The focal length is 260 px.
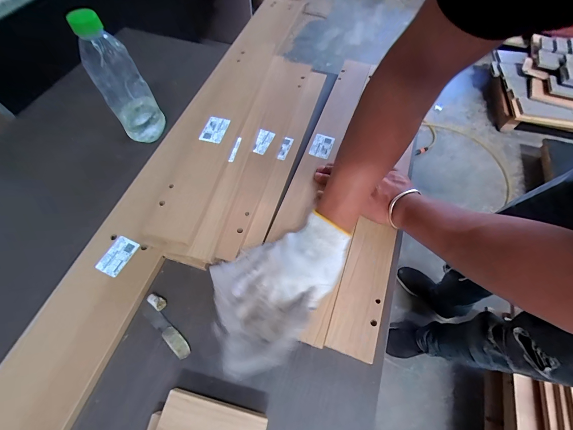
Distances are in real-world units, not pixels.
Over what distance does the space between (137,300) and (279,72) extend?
533mm

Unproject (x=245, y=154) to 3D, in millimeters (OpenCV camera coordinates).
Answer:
(-77, -113, 478)

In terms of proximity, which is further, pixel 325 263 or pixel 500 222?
pixel 325 263

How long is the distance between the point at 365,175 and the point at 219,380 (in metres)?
0.338

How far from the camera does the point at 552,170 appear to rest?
1267 millimetres

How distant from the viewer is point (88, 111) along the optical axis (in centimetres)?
61.8

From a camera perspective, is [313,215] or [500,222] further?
[313,215]

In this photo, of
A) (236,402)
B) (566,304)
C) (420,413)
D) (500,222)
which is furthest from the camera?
(420,413)

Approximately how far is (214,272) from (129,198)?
0.627 feet

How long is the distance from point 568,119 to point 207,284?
187.6cm

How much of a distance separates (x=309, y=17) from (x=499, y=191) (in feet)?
5.310

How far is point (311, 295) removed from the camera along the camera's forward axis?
13.51 inches

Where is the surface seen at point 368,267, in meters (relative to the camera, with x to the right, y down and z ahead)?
(0.130, 0.082, 0.405)

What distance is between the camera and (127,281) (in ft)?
1.304

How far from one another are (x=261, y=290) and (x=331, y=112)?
416 millimetres

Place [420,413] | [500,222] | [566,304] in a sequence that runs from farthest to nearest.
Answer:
[420,413], [500,222], [566,304]

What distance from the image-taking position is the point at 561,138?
1353mm

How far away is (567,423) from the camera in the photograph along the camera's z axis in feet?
2.060

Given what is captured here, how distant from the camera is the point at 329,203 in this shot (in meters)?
0.351

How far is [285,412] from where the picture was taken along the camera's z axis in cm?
33.4

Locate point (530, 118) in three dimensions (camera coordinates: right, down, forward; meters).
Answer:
(1.231, -0.489, 1.293)

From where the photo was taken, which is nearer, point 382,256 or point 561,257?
point 561,257

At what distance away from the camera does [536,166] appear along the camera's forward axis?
4.205ft
